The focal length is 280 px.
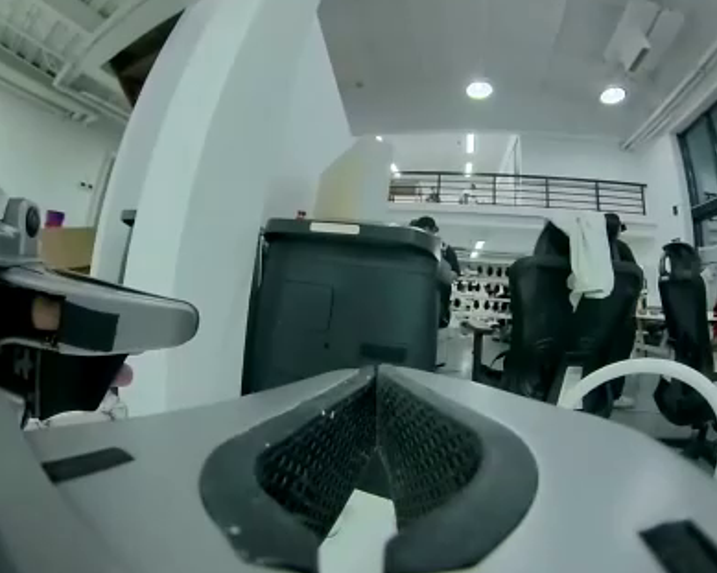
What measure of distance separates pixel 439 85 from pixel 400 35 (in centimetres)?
121.9

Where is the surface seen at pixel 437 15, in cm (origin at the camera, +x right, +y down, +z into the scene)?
(106.7, -375.1, 269.6)

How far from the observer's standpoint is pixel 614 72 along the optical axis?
2.657 m

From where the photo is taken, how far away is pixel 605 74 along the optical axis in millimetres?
2772

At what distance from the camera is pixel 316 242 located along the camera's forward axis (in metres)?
0.754

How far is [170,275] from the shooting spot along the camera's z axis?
524mm

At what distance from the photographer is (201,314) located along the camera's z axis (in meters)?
0.596

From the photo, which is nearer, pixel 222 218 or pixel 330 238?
pixel 222 218

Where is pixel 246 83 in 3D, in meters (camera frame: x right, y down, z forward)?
(-0.293, -0.489, 0.561)

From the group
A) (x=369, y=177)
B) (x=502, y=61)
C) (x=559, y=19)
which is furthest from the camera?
(x=502, y=61)

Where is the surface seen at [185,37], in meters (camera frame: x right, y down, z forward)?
(-1.024, -1.332, 1.062)

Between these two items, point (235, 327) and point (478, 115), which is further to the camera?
point (478, 115)

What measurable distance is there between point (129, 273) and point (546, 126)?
21.684 feet

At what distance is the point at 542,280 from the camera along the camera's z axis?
2.715 feet

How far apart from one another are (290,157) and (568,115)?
5.466m

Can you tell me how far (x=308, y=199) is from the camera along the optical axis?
8.155 ft

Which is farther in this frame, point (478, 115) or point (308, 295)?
point (478, 115)

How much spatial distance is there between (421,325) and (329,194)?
62.85 inches

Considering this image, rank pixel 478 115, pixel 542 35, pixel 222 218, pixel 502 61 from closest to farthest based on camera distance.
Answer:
pixel 222 218 → pixel 542 35 → pixel 502 61 → pixel 478 115

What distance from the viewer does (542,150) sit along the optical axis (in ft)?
15.066

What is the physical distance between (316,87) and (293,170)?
95.8cm

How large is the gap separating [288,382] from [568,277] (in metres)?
0.924

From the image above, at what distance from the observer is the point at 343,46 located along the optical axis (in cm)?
352.4
